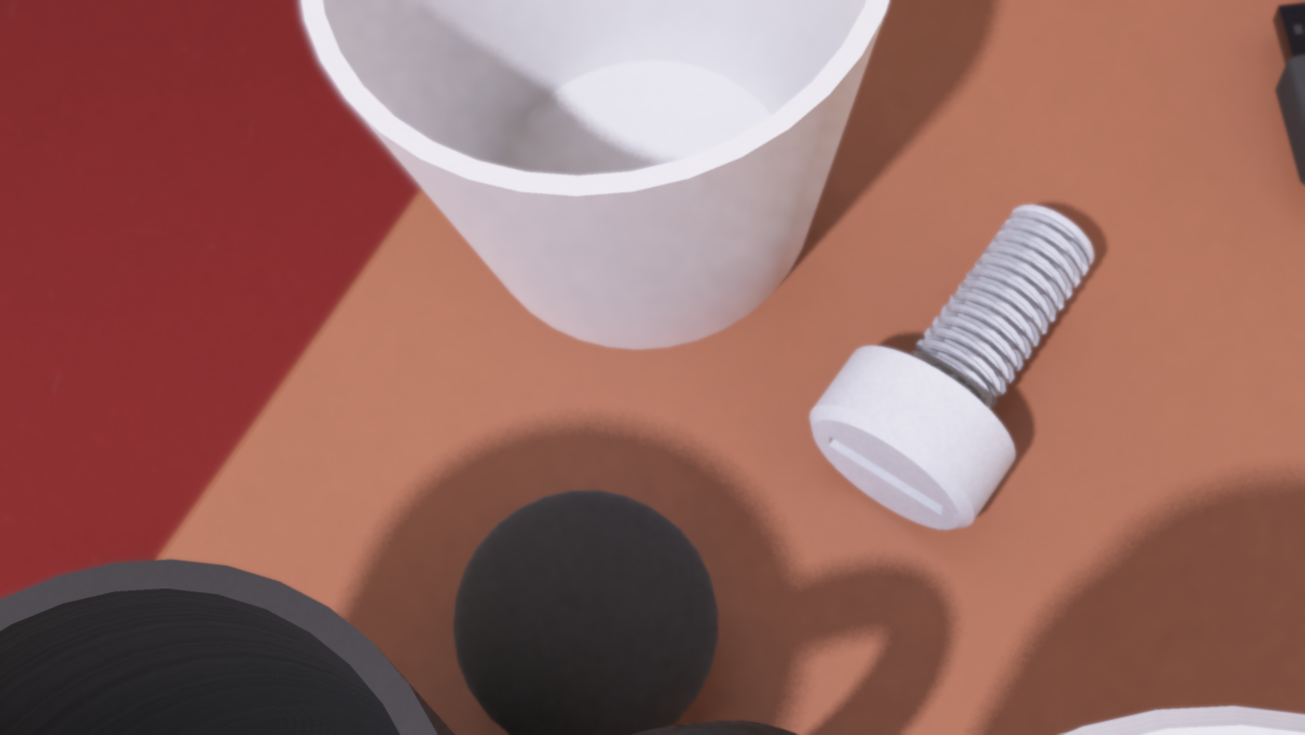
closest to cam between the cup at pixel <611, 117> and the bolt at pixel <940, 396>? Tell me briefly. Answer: The bolt.
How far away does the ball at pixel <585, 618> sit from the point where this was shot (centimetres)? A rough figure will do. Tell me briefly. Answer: Depth: 24 centimetres.
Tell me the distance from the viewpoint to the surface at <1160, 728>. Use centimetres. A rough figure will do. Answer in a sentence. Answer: It's 14 centimetres away.
